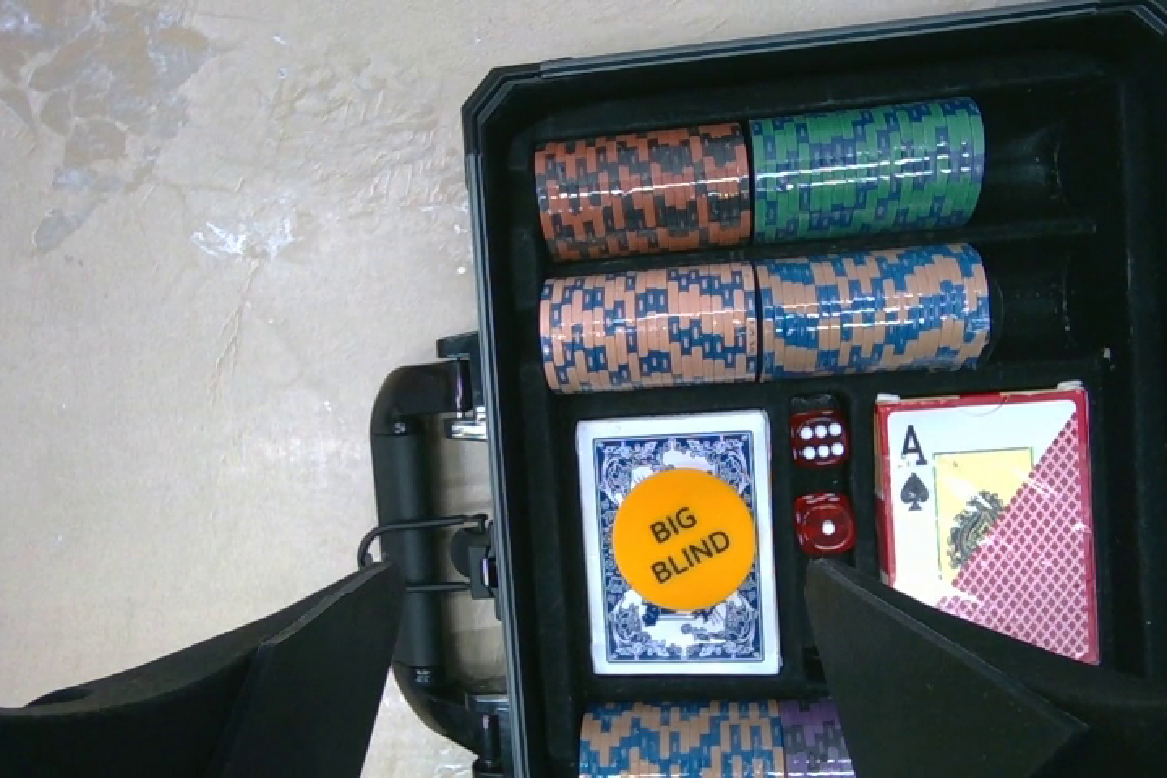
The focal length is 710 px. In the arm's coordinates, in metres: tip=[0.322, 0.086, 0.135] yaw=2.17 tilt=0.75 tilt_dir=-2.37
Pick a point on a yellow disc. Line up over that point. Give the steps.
Yellow disc: pixel (681, 527)
Spot straight below the gripper: (648, 502)
Offset right in the image: about 0.011 m
Offset up in the image: about -0.009 m
Image right, in the arm's axes = (cos(yaw), sin(yaw)) = (cos(2.17), sin(2.17)) = (-0.564, 0.826)
Image up, in the arm's axes = (-sin(yaw), cos(yaw)) = (-0.826, -0.564)
Move = offset right * image right + offset up * image up = 0.011 * (-0.564, 0.826) + (-0.009) * (-0.826, -0.564) = (0.001, 0.014) m
Goal = tip + move = (0.322, 0.086) + (0.001, 0.014) = (0.323, 0.100) m
Length of the move = sqrt(0.001^2 + 0.014^2) = 0.014 m
Already lined up (within 0.02 m)? 0.014 < 0.02, so yes
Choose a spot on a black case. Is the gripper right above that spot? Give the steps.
Black case: pixel (1130, 243)
Spot straight below the gripper: (648, 502)
Offset right in the image: about 0.147 m
Offset up in the image: about 0.082 m
Image right, in the arm's axes = (cos(yaw), sin(yaw)) = (cos(2.17), sin(2.17)) = (-0.564, 0.826)
Image up, in the arm's axes = (-sin(yaw), cos(yaw)) = (-0.826, -0.564)
Move = offset right * image right + offset up * image up = 0.147 * (-0.564, 0.826) + 0.082 * (-0.826, -0.564) = (-0.151, 0.075) m
Goal = tip + move = (0.322, 0.086) + (-0.151, 0.075) = (0.171, 0.161) m
Length of the move = sqrt((-0.151)^2 + 0.075^2) = 0.169 m
Lined up (within 0.02 m)? 0.169 >= 0.02, so no
